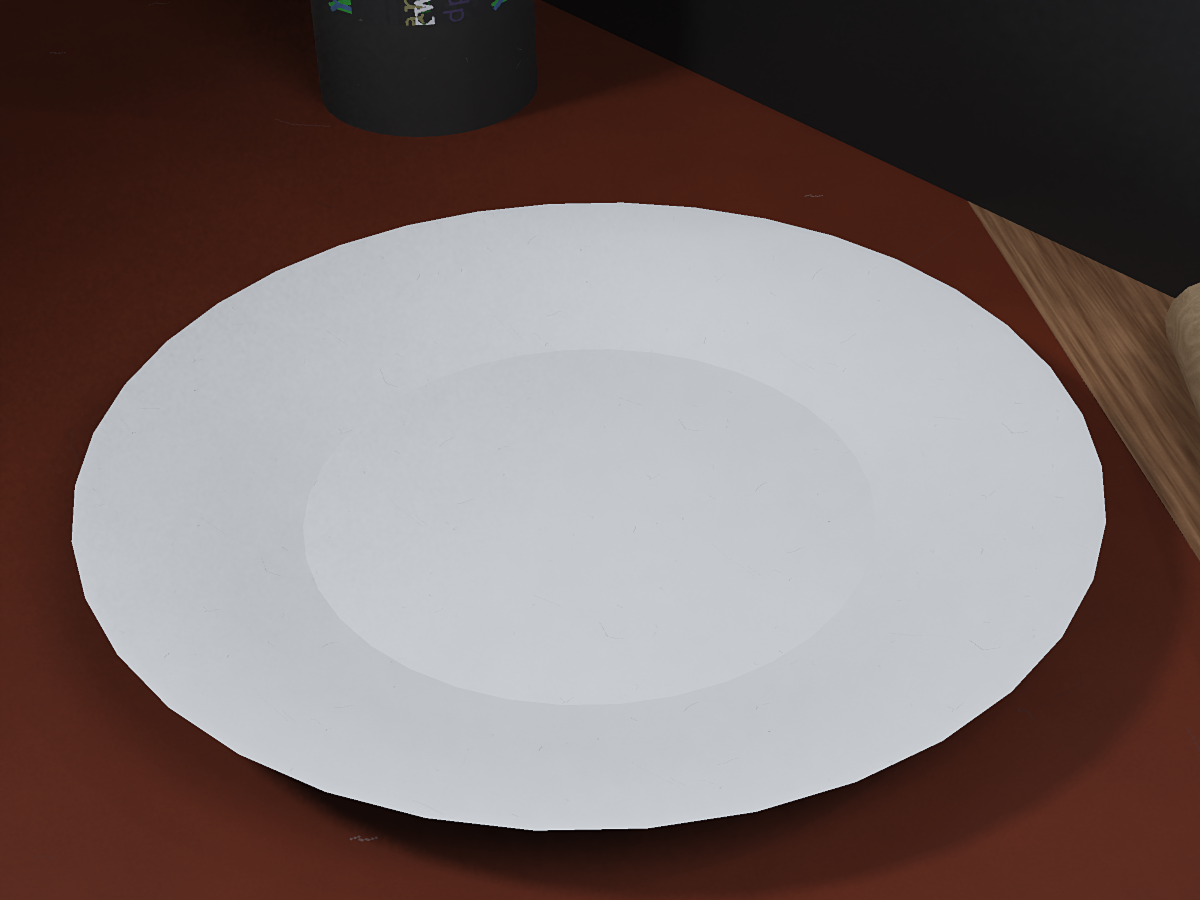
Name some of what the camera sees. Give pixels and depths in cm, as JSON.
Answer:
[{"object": "plate", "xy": [588, 516], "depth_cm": 46.5}]

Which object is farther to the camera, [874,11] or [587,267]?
[874,11]

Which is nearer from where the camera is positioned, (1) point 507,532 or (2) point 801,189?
(1) point 507,532

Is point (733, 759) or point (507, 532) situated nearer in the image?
point (733, 759)

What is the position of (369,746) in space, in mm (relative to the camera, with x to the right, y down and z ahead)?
(-47, 60, 388)

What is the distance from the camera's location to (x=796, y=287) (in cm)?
52.9

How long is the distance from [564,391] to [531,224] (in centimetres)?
6.6

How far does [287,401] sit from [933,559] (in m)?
0.173

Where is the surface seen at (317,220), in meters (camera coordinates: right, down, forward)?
(-0.088, -0.072, 0.594)

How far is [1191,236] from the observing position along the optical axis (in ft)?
1.755

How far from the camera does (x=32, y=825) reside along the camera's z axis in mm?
392

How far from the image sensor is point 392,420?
49.9 centimetres

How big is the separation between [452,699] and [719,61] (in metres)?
0.322

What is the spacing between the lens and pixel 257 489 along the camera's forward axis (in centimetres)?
47.0

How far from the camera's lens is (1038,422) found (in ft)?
1.539

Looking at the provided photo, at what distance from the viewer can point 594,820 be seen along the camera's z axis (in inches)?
14.28

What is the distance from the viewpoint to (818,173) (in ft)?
2.012

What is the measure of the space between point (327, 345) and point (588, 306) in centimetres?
7.4
